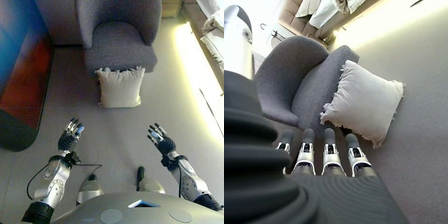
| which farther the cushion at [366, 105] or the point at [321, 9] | The point at [321, 9] |
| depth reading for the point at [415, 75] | 90.3 cm |
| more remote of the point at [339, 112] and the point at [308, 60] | The point at [308, 60] |
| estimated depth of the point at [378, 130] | 82.6 cm |
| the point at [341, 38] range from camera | 196.1 cm |
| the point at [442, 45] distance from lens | 86.6 cm |
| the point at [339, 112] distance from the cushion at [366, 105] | 14.7 cm |
